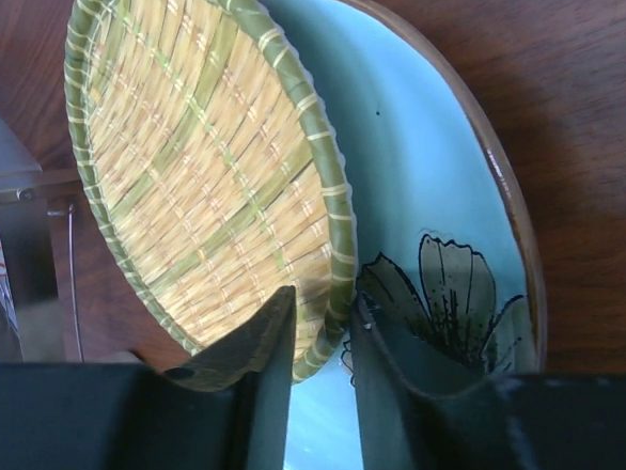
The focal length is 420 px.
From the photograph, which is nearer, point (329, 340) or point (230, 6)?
point (230, 6)

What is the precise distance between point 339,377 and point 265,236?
0.212 feet

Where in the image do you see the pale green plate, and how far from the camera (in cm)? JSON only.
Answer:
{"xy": [423, 174], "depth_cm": 11.4}

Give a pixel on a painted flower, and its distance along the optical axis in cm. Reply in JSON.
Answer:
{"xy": [445, 292], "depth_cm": 12.0}

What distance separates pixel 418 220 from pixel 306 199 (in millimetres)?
36

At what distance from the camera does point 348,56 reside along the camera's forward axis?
4.62 inches

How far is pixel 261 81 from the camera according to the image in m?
0.132

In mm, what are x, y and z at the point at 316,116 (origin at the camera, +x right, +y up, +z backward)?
(1, 32, -114)

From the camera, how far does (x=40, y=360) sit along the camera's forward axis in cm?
35.0

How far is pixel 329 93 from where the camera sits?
131 millimetres

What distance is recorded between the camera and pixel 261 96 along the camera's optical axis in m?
0.135

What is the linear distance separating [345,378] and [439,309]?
6.0 centimetres

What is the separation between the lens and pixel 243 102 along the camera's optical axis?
14.1cm

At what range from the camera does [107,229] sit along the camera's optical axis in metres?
0.229

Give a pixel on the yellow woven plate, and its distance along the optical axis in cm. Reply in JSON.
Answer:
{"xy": [209, 174], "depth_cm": 16.7}

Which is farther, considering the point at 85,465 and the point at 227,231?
the point at 227,231

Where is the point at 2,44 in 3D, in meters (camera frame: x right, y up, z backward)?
(-0.303, 0.186, -0.419)

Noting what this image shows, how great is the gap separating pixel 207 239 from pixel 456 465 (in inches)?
6.12

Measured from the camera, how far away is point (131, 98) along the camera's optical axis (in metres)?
0.184

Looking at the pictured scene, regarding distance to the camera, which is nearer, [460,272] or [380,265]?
[460,272]
